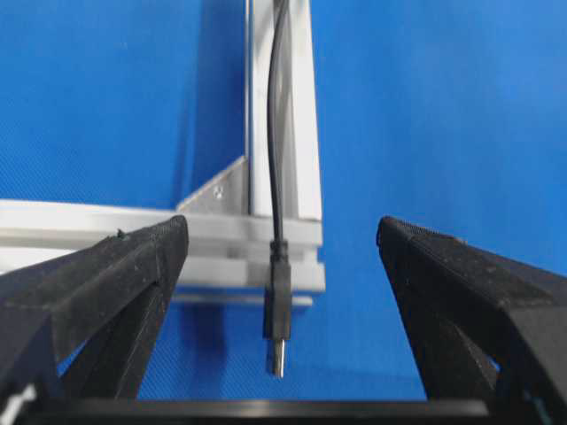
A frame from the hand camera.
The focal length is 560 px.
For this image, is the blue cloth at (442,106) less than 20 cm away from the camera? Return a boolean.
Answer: false
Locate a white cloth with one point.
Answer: no white cloth visible
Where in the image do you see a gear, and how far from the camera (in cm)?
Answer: not in this picture
